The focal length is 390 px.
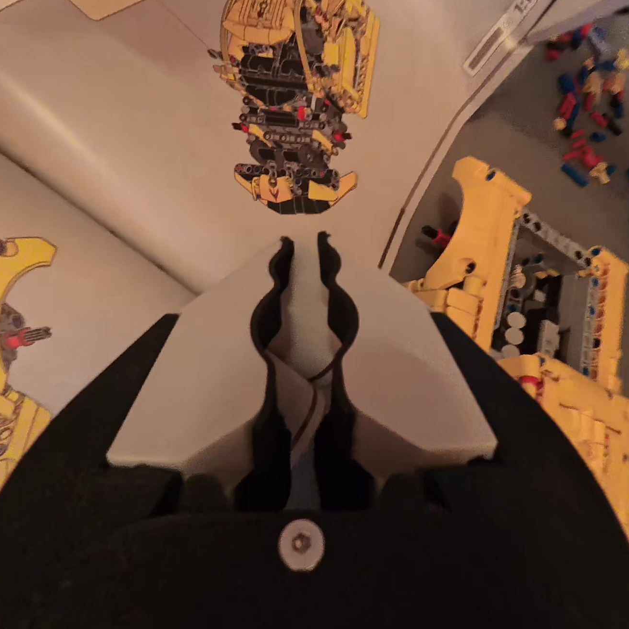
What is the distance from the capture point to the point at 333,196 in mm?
179

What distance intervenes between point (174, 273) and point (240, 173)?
50 millimetres

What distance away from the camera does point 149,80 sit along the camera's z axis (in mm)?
141

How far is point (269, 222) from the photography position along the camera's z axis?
159 mm

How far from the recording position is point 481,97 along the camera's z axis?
8.94 inches

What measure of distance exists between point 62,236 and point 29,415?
0.178 feet

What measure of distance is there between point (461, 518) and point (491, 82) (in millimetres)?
245

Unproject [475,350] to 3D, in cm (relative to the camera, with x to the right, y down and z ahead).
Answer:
(3.5, 0.7, 8.6)

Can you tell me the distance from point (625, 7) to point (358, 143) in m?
0.132

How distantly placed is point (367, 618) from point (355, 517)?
0.011 meters

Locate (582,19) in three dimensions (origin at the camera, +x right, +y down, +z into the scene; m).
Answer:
(0.127, -0.141, 0.171)

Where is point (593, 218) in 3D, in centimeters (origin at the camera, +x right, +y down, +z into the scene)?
(20.5, -7.3, 28.1)

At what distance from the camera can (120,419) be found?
71 millimetres

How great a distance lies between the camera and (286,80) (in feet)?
0.572

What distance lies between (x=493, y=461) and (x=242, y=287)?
68mm

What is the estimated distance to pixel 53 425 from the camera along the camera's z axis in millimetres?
71

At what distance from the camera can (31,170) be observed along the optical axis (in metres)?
0.127

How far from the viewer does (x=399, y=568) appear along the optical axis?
5.1 cm
